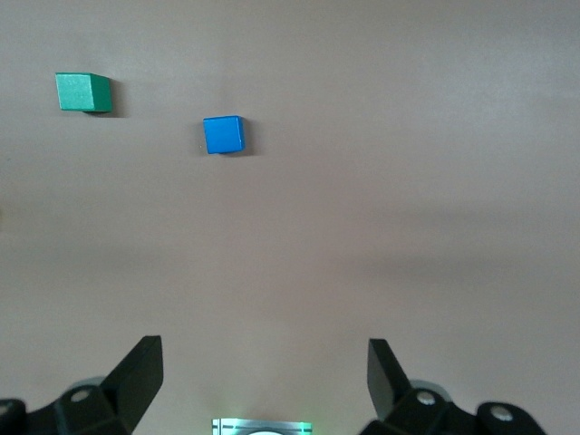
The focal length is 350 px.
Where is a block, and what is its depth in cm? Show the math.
Location: (83, 91)
Opposite edges: (83, 72), (83, 111)
Span in the image = 111 - 72 = 39 px
True span ≈ 5.0 cm
Depth = focal length × true span / span in the image = 350 × 5.0 / 39 = 44.9 cm
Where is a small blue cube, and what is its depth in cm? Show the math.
Location: (224, 130)
Opposite edges: (206, 136), (243, 132)
Span in the image = √((243 - 206)² + (136 - 132)²) = 37 px
True span ≈ 5.2 cm
Depth = focal length × true span / span in the image = 350 × 5.2 / 37 = 49.2 cm
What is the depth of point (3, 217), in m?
0.58
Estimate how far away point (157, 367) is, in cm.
14.7
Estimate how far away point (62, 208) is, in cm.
57.3
